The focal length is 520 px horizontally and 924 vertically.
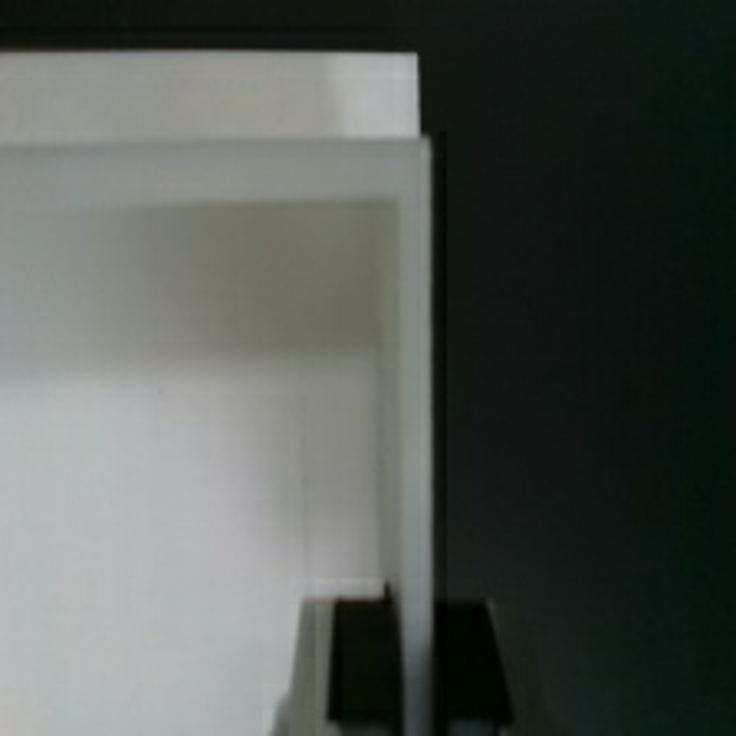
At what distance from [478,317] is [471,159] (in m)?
0.032

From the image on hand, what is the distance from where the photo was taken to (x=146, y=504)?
0.137 meters

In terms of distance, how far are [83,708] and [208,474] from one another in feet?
0.168

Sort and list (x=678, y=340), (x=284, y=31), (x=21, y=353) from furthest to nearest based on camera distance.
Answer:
(x=678, y=340), (x=284, y=31), (x=21, y=353)

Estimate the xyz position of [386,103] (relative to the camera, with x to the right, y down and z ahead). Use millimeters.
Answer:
(4, -42, 150)

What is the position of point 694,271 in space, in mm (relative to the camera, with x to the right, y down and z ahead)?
(122, -20, 198)

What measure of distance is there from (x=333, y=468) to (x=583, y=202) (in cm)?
11.2

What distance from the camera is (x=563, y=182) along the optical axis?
189mm

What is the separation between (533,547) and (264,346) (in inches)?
4.64

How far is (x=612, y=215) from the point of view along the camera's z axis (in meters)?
0.192

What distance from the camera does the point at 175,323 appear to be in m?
0.133

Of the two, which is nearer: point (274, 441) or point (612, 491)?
point (274, 441)

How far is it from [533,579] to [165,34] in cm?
16.9

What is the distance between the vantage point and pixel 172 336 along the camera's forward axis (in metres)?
0.133

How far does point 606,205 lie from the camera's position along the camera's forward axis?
0.628 feet

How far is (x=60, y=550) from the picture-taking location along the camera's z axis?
5.38 inches

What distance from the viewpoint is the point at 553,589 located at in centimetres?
20.2

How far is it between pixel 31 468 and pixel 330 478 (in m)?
0.077

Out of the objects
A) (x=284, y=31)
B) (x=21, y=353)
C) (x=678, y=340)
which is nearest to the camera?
(x=21, y=353)

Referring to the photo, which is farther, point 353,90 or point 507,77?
point 507,77

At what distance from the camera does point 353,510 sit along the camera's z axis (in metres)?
0.142

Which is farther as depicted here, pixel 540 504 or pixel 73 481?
pixel 540 504

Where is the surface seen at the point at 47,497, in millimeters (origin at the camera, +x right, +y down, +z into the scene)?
(-84, 20, 135)
